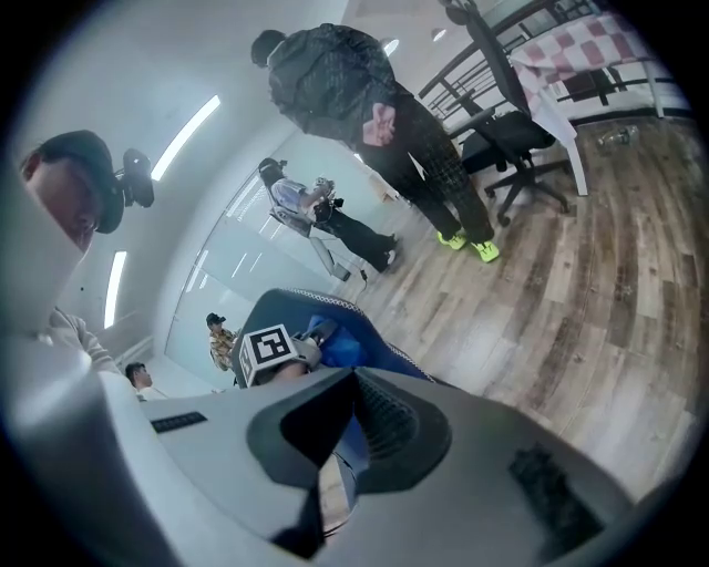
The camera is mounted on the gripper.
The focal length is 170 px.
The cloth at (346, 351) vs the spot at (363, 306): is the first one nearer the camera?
yes

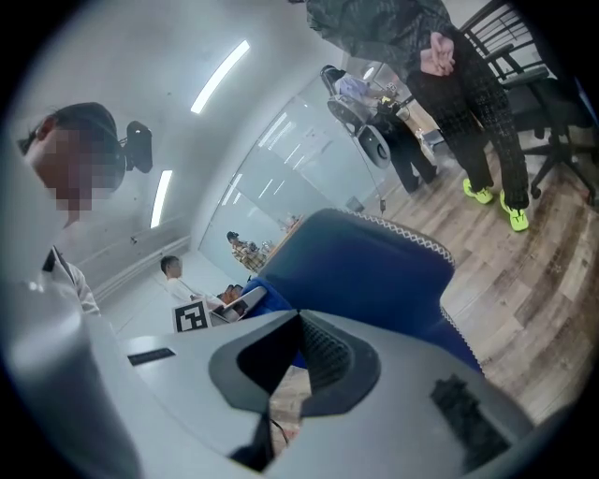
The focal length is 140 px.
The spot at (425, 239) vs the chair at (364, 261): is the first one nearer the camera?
yes

